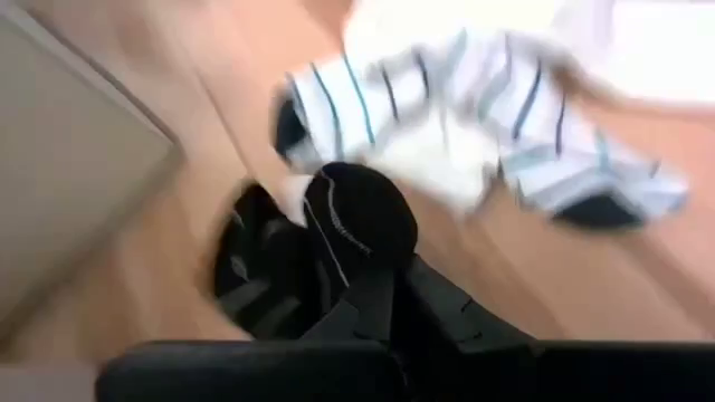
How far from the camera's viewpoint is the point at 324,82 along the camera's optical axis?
21.6 cm

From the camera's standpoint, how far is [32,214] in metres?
0.18

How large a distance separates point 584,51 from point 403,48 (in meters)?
0.09

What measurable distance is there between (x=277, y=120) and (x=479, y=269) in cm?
13.9

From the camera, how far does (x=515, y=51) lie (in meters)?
0.17

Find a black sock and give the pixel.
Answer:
[360, 212]

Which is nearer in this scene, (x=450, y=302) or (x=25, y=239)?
(x=450, y=302)

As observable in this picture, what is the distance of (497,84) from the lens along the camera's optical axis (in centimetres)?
16.3

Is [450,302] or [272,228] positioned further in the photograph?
[272,228]

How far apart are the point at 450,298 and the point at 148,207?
213 mm

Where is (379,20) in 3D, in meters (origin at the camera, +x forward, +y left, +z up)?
(0.211, -0.011, 0.108)

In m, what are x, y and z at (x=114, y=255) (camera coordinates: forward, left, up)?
(0.214, 0.148, -0.030)

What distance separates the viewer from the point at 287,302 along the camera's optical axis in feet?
0.56

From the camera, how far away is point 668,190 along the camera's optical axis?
0.16 meters

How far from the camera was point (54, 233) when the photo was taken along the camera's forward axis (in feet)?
0.63

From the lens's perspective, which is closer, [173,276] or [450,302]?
[450,302]

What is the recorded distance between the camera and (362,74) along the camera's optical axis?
0.20 m

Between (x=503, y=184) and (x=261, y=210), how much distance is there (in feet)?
0.42
